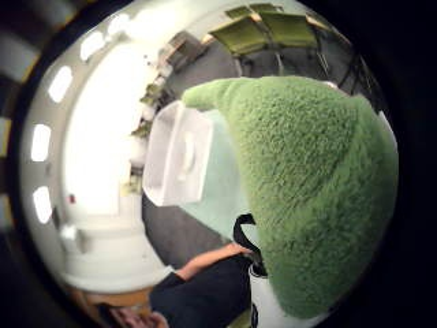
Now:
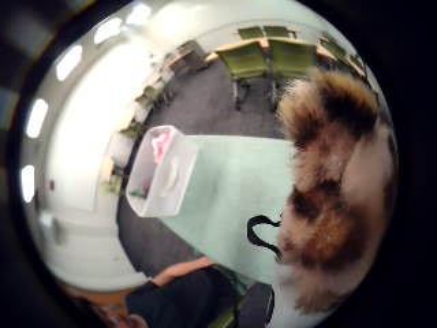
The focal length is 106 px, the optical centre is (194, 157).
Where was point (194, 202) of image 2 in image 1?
[218, 183]
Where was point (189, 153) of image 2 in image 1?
[203, 129]
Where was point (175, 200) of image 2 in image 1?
[195, 183]
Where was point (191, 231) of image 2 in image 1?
[218, 217]
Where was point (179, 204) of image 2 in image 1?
[201, 187]
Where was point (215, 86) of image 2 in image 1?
[217, 69]
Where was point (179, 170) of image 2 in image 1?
[195, 148]
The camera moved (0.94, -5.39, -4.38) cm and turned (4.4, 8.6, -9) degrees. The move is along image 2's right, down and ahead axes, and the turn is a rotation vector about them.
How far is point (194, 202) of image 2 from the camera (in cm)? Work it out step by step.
Match in image 1: (218, 183)
Lens distortion: small
Corrected for the turn = (218, 183) rotated by (-4.4, -8.6, 9) degrees = (197, 193)
Disparity in y = 193 − 202 = -9 px, too small to triangulate
Estimated depth ≈ 37.4 cm
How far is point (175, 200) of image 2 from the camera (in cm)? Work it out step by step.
Match in image 1: (195, 183)
Lens distortion: small
Corrected for the turn = (195, 183) rotated by (-4.4, -8.6, 9) degrees = (174, 191)
Disparity in y = 191 − 200 = -9 px, too small to triangulate
Estimated depth ≈ 39.0 cm
